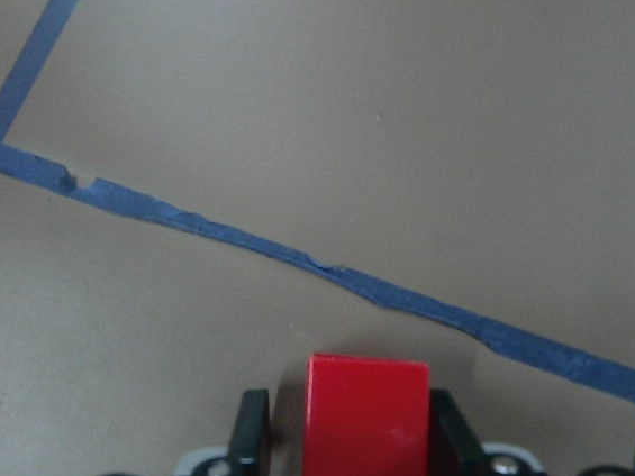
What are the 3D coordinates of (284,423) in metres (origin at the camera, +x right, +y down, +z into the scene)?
(-0.010, 0.058, 0.163)

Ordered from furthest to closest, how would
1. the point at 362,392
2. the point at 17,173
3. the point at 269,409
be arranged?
the point at 17,173, the point at 269,409, the point at 362,392

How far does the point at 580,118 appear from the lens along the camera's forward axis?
0.18 metres

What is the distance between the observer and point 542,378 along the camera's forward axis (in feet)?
0.55

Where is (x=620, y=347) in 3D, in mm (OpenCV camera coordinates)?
(97, 35, 168)

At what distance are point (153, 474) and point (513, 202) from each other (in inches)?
5.71

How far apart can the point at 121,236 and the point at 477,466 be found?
0.417 feet

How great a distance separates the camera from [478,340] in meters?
0.17

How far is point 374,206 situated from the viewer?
17.7cm

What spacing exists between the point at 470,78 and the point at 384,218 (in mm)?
61

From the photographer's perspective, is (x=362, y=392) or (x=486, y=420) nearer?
(x=362, y=392)

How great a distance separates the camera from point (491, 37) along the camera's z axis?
0.624 feet

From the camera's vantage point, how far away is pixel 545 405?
164 millimetres

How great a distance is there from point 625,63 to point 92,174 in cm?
19.3

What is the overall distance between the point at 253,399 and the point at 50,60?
0.463 feet

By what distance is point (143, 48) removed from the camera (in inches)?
7.40

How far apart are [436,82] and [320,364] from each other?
0.362ft

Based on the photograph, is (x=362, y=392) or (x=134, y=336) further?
(x=134, y=336)

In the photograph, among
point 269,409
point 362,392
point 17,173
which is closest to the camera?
point 362,392

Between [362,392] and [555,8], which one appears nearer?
[362,392]

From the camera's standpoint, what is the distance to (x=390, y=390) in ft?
0.44

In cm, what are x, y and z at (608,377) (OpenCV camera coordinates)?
(9.2, 4.4, 16.6)

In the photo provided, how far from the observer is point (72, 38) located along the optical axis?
0.618 feet
